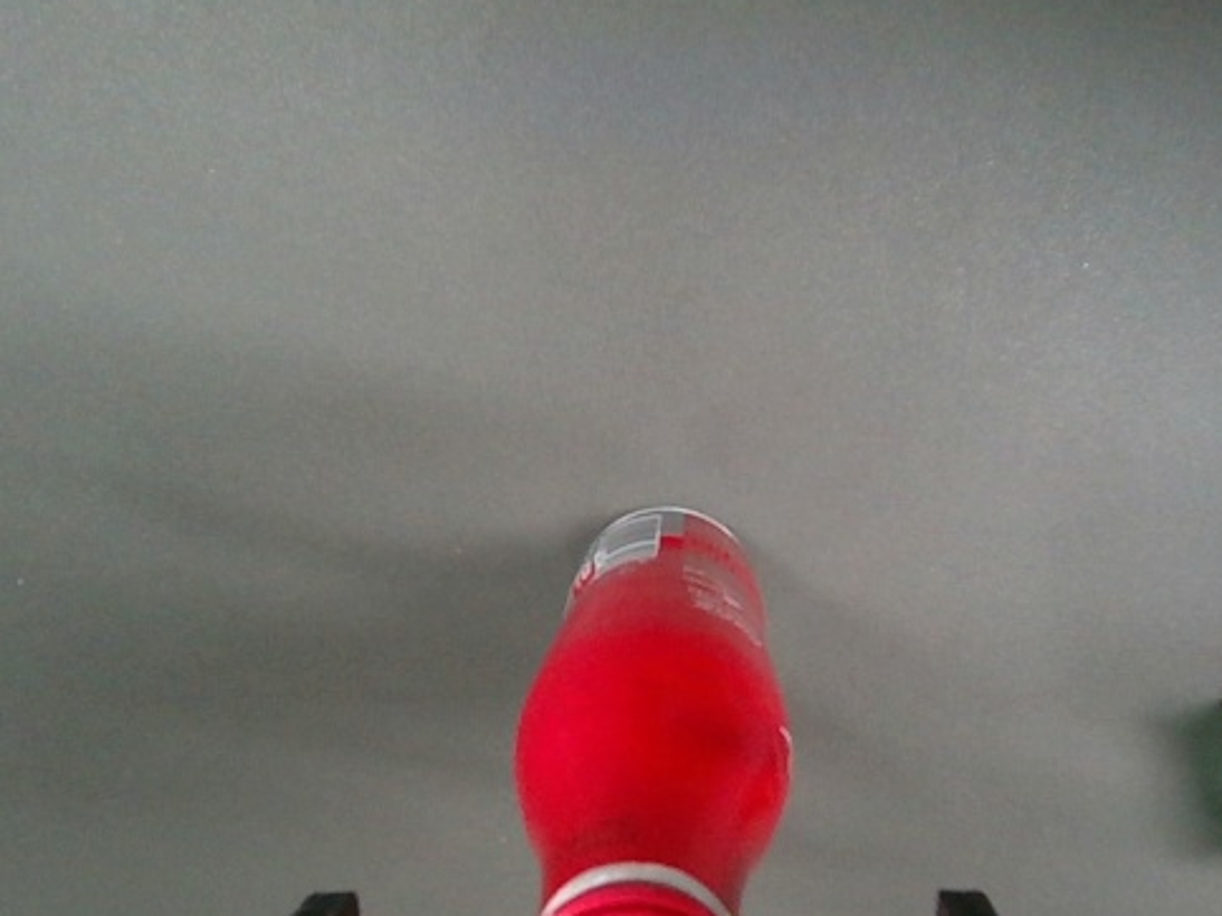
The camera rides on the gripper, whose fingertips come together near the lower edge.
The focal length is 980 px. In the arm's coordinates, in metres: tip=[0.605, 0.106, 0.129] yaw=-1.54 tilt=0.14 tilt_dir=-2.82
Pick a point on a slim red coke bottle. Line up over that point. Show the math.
Slim red coke bottle: at (646, 831)
Going straight down, the gripper lands at: (638, 910)
Gap right in the picture ~ 0.003 m
Gap up in the picture ~ 0.021 m
Picture right, in the arm's axes = (cos(yaw), sin(yaw)) = (cos(-1.54), sin(-1.54)) = (0.031, -1.000)
Picture up, in the arm's axes = (-sin(yaw), cos(yaw)) = (1.000, 0.031)
Move = gap right * picture right + gap up * picture up = 0.003 * (0.031, -1.000) + 0.021 * (1.000, 0.031) = (0.021, -0.002) m
Target = tip + move = (0.605, 0.106) + (0.021, -0.002) = (0.626, 0.104) m
Distance to move = sqrt(0.021**2 + (-0.002)**2) = 0.021 m
Lined up already (within 0.02 m)? 0.021 >= 0.02, so no
